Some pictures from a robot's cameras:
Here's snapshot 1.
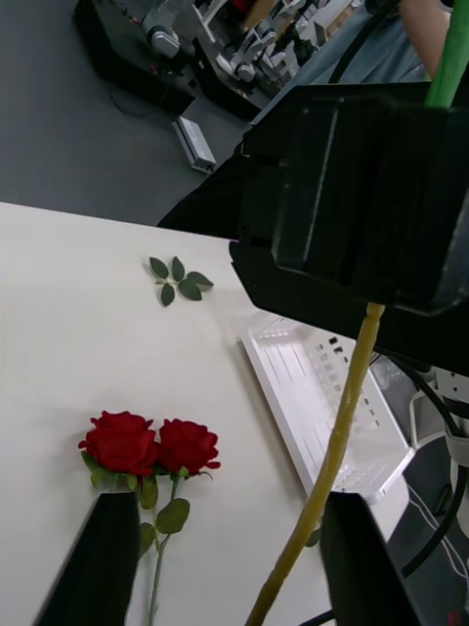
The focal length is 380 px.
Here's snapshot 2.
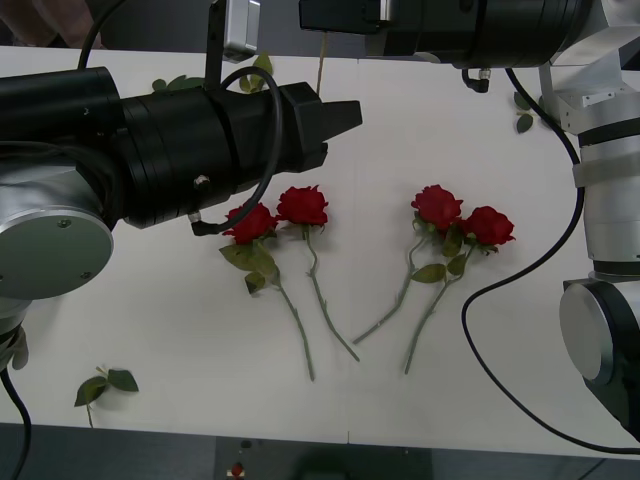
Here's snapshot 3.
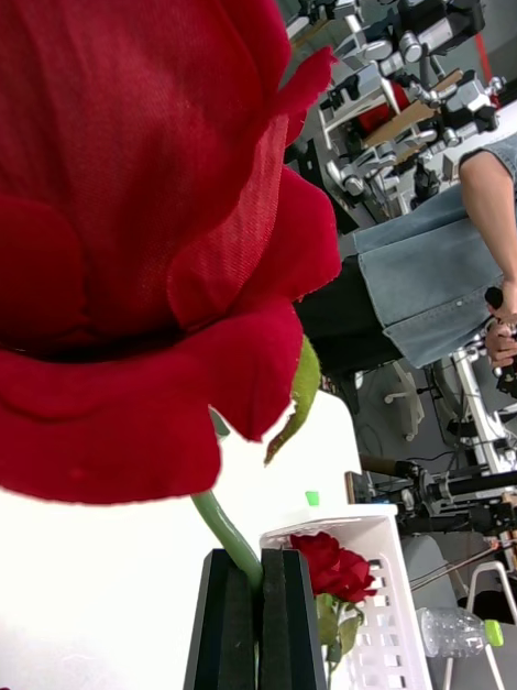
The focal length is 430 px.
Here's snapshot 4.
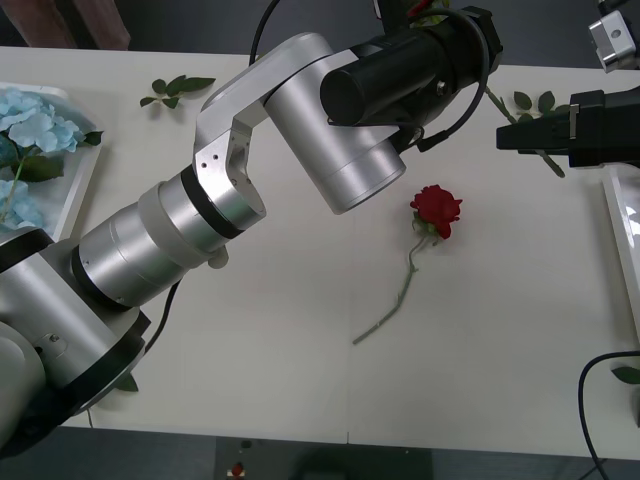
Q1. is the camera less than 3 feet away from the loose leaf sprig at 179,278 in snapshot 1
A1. Yes.

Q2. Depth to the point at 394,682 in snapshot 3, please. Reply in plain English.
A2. About 2.0 feet.

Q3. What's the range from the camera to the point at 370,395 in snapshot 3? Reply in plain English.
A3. Depth: 10.3 feet.

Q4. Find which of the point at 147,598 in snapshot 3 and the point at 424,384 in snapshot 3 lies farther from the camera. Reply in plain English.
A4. I think the point at 424,384 in snapshot 3.

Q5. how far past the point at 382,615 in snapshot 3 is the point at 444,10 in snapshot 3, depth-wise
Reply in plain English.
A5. 4.4 feet farther.

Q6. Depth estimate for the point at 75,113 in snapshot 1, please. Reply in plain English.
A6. 6.4 feet from the camera.

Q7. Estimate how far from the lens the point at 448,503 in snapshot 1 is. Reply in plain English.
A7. Roughly 9.1 feet from the viewpoint.

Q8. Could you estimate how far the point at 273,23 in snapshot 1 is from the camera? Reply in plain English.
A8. The depth is 10.7 feet.

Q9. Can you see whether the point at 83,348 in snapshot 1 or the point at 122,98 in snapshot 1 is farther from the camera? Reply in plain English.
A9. The more distant is the point at 122,98 in snapshot 1.

